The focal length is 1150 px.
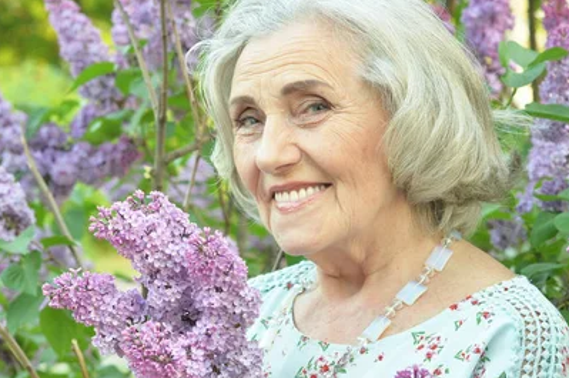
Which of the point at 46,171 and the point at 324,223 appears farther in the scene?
the point at 46,171

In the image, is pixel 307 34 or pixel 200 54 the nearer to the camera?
pixel 307 34

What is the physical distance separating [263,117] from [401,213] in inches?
13.0

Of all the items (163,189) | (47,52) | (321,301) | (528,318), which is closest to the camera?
(528,318)

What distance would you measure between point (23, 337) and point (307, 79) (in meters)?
1.89

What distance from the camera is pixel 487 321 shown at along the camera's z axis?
79.9 inches

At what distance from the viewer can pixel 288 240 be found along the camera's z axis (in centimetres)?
213

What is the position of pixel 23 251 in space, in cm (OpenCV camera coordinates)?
(-63, 15, 274)

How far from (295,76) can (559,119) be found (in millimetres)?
569

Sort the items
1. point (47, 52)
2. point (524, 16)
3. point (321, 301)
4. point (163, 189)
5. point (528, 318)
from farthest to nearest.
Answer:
point (47, 52) > point (524, 16) > point (163, 189) > point (321, 301) > point (528, 318)

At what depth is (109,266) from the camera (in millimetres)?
10918

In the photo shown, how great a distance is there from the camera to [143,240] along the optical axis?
1719 mm

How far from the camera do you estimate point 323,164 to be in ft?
6.86

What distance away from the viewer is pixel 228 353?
1.75 metres

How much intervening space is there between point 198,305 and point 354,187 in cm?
52

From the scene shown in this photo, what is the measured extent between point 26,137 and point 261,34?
1425 mm

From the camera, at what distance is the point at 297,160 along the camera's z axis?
211 cm

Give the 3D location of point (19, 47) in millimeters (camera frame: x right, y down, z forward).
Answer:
(-4742, -2523, 20586)

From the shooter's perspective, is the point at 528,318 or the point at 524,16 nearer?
the point at 528,318

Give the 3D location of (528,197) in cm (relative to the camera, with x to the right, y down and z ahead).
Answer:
(57, 2, 271)

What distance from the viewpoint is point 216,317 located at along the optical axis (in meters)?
1.72

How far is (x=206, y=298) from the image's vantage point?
5.59 feet

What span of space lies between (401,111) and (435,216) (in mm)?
299
